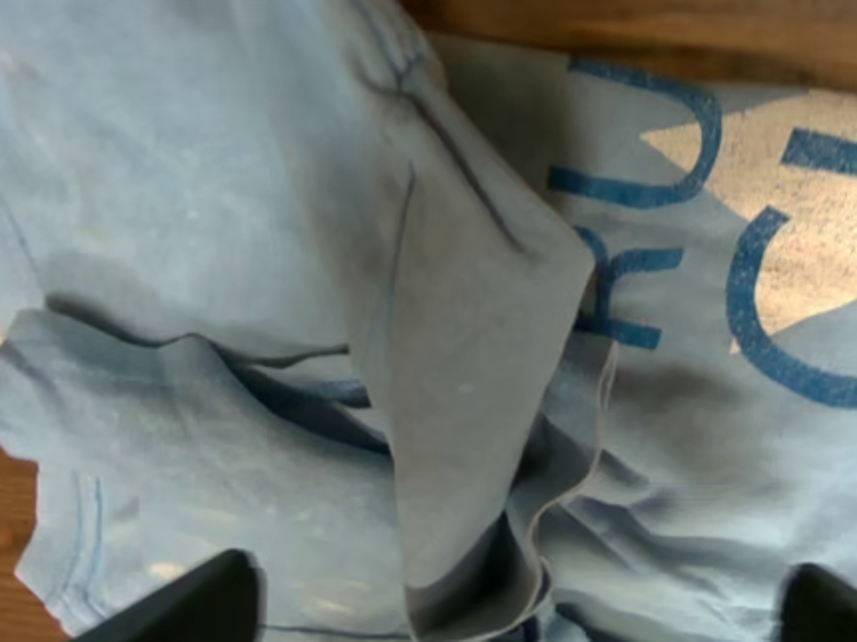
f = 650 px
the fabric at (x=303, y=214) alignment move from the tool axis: Left 4.8 centimetres / up 3.8 centimetres.
